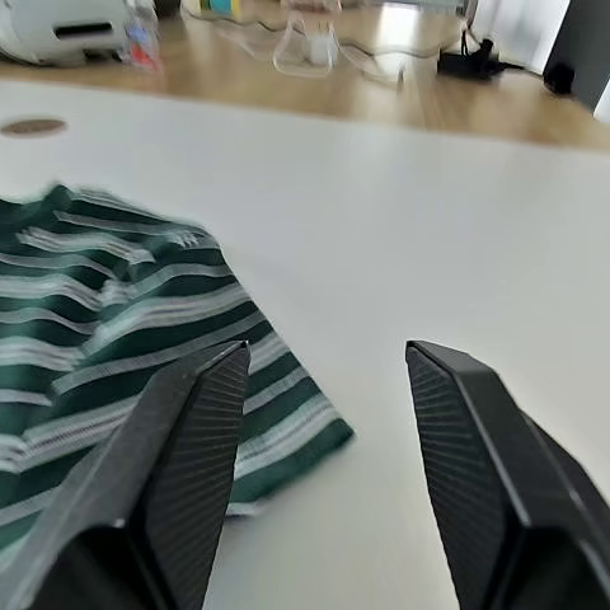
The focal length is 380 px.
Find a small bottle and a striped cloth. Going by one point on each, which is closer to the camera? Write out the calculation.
Small bottle: pixel (141, 50), depth ≈ 45.3 cm
Striped cloth: pixel (65, 295), depth ≈ 16.1 cm
Comparison: 16.1 < 45.3
Answer: striped cloth
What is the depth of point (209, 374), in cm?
7.4
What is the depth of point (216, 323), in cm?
16.2
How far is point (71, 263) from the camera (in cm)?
17.9
